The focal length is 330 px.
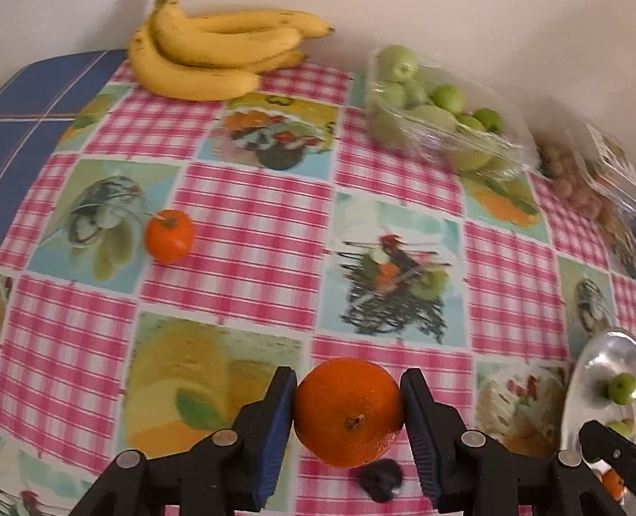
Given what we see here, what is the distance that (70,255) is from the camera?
0.201 meters

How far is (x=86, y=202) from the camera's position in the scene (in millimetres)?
223

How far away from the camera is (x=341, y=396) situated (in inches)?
3.56

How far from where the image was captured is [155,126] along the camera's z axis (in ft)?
0.886

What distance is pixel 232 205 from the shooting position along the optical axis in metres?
0.243

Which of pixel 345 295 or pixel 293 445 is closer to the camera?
pixel 293 445

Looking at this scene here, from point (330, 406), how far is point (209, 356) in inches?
4.96

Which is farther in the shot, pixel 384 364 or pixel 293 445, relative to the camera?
pixel 384 364

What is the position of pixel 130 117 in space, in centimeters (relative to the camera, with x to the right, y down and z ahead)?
(-18.9, -14.4, 27.3)

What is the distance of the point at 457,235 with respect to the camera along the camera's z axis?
0.877ft

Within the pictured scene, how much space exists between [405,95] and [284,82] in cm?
13.2

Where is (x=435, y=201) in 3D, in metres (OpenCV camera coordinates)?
(0.103, -0.052, 0.278)

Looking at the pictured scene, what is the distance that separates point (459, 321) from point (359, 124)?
21.2 cm

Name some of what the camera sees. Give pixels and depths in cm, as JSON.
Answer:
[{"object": "small mandarin", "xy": [168, 236], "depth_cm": 19.3}]

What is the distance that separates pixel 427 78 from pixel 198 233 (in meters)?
0.292

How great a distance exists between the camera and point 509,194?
311mm

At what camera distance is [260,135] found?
279mm

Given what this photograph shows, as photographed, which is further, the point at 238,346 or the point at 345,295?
the point at 345,295
